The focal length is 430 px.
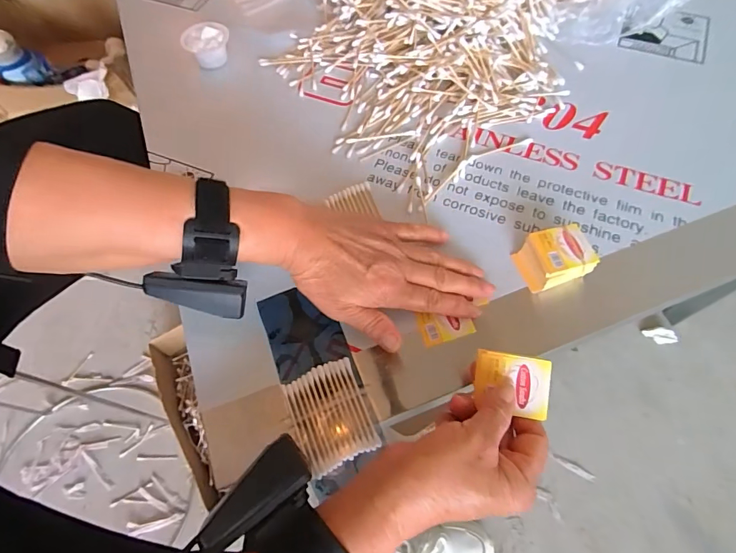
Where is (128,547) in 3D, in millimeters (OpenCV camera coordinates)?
(-166, 188, 296)

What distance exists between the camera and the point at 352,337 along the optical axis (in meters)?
0.35

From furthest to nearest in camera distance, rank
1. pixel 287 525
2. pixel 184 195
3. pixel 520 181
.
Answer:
pixel 520 181 → pixel 184 195 → pixel 287 525

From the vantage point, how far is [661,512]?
68.6 centimetres

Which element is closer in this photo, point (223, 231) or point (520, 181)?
point (223, 231)

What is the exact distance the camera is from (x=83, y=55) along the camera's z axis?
120.8cm

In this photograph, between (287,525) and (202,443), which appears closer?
(287,525)

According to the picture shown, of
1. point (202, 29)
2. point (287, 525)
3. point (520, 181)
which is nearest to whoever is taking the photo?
point (287, 525)

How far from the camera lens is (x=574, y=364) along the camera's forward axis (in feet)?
2.60

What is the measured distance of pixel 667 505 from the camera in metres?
0.69

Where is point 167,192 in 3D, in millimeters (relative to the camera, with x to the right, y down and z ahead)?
(-130, -54, 276)

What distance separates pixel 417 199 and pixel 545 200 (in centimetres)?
12.1

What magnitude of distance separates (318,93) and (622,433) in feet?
2.42

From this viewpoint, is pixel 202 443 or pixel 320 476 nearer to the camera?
pixel 320 476

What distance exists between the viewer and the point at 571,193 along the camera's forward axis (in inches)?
16.04

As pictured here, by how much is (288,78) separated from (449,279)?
0.32 meters

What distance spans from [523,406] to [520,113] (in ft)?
1.01

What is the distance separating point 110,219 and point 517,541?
2.371 ft

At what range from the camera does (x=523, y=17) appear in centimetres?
46.4

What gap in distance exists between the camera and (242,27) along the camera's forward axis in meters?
0.52

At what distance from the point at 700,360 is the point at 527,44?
671mm

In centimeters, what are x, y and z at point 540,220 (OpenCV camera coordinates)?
(16.0, -5.2, 39.5)

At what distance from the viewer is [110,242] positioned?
26.2 cm
